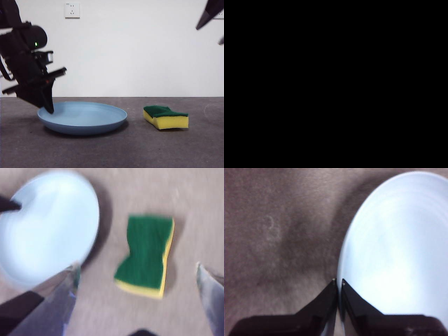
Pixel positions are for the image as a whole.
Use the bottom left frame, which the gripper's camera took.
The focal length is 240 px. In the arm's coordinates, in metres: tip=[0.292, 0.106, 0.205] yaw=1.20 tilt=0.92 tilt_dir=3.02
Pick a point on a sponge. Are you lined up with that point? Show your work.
Sponge: pixel (147, 253)
Spot straight below the gripper: (184, 316)
Offset right in the image ~ -0.038 m
Offset up in the image ~ 0.074 m
Image right, in the arm's axes = (cos(yaw), sin(yaw)) = (cos(1.20), sin(1.20)) = (0.362, 0.932)
Image up, in the arm's axes = (-sin(yaw), cos(yaw)) = (-0.932, 0.362)
Move = offset right * image right + offset up * image up = -0.038 * (0.362, 0.932) + 0.074 * (-0.932, 0.362) = (-0.083, -0.009) m
Goal = tip + move = (0.292, 0.106) + (-0.083, -0.009) = (0.209, 0.097) m
Length of the move = sqrt((-0.083)**2 + (-0.009)**2) = 0.083 m
Lined up (within 0.02 m)? 0.083 >= 0.02, so no
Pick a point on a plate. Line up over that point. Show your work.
Plate: pixel (45, 230)
Spot straight below the gripper: (184, 316)
Offset right in the image ~ -0.232 m
Offset up in the image ~ 0.150 m
Image right, in the arm's axes = (cos(yaw), sin(yaw)) = (cos(1.20), sin(1.20)) = (0.362, 0.932)
Image up, in the arm's axes = (-sin(yaw), cos(yaw)) = (-0.932, 0.362)
Move = offset right * image right + offset up * image up = -0.232 * (0.362, 0.932) + 0.150 * (-0.932, 0.362) = (-0.224, -0.162) m
Goal = tip + move = (0.292, 0.106) + (-0.224, -0.162) = (0.068, -0.056) m
Length of the move = sqrt((-0.224)**2 + (-0.162)**2) = 0.276 m
Lined up before the move (within 0.02 m)? 0.276 >= 0.02, so no
